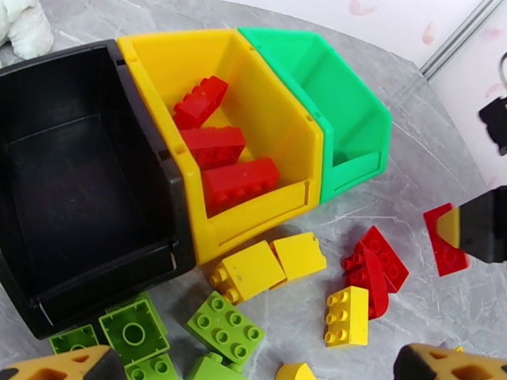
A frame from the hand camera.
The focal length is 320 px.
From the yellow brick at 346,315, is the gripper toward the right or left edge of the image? left
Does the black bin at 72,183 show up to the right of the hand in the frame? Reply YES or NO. NO
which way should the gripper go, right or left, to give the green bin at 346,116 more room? left
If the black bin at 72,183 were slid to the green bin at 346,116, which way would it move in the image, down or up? up
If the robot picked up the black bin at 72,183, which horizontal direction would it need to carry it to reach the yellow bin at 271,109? right
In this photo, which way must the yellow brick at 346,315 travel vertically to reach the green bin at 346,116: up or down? up
